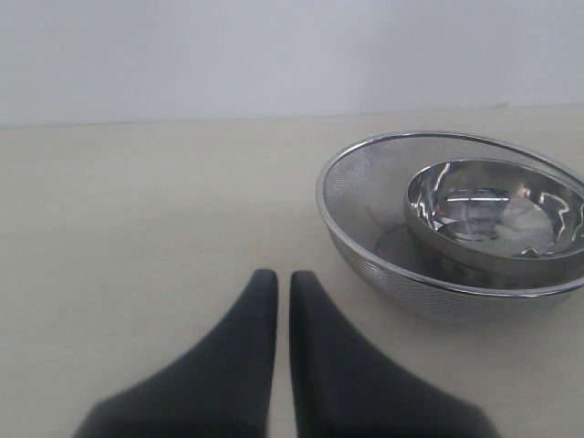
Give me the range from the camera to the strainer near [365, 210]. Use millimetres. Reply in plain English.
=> In this image, the depth of the strainer near [365, 210] is roughly 432 mm.
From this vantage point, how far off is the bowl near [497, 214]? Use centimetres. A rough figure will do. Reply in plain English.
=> The camera is separated from the bowl near [497, 214] by 39 cm.
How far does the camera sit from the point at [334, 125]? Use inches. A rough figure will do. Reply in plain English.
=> From where the picture was taken, the point at [334, 125] is about 26 in away.
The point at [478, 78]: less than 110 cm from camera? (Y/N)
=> Y
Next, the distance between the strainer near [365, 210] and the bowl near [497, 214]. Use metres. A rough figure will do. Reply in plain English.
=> The actual distance between the strainer near [365, 210] and the bowl near [497, 214] is close to 0.11 m.
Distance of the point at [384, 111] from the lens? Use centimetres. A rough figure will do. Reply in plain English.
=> The distance between the lens and the point at [384, 111] is 70 cm.
